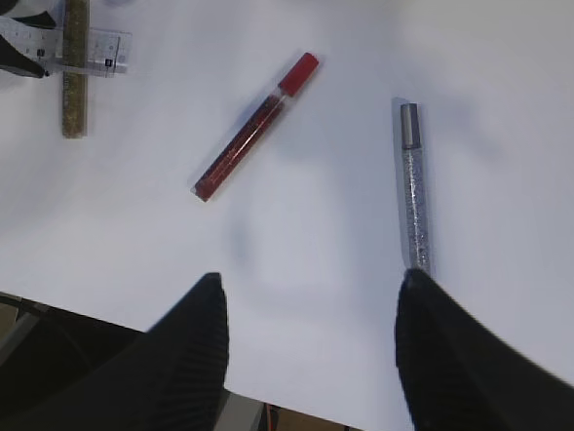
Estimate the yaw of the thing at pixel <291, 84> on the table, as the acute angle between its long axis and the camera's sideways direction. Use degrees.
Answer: 50
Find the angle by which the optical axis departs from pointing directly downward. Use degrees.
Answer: 4
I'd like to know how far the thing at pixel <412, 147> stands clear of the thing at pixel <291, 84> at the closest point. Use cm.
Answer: 7
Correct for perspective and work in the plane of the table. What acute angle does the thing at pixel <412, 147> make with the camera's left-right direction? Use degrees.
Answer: 86
